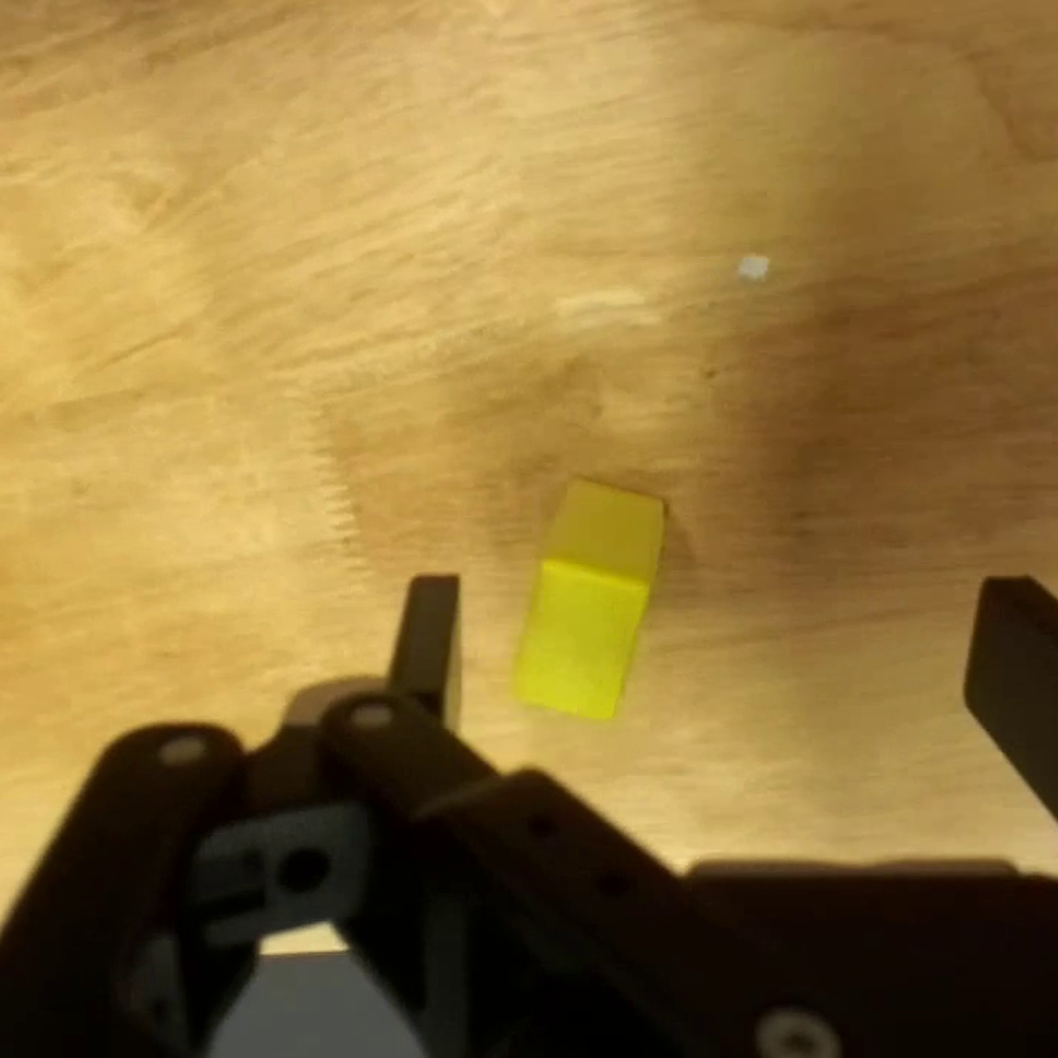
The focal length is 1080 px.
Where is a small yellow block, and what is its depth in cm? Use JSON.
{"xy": [592, 604], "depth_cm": 17.8}
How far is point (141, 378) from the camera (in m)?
0.211
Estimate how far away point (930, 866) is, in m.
0.098
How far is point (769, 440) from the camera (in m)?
0.194
